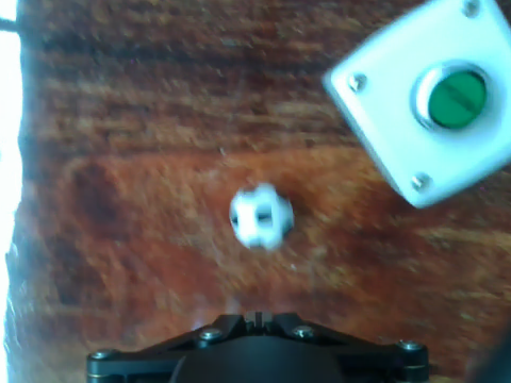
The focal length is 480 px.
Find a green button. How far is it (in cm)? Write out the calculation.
Pixel: (458, 99)
Endpoints: (440, 82), (476, 117)
Span in pixels = sqrt((476 - 440)^2 + (117 - 82)^2) = 50 px
Real span: about 2.0 cm
Depth = focal length * real span / span in pixels = 480 * 2.0 / 50 = 19.2 cm
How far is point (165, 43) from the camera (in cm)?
27.1
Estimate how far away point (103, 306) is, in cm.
30.9
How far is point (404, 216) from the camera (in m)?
0.287
